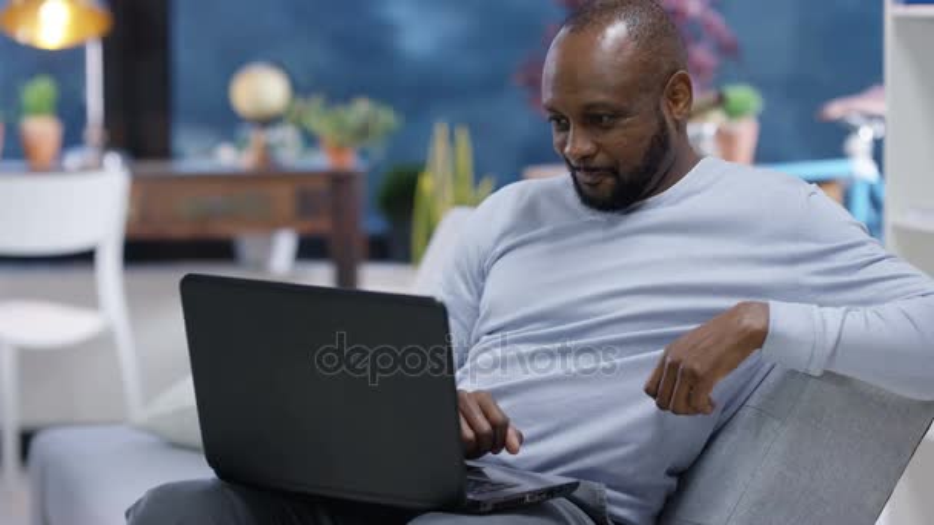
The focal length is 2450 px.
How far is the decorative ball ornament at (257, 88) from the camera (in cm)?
882.5
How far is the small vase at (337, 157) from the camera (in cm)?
853.7
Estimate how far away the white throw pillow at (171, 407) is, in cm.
425.3
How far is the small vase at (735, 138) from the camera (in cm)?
824.2
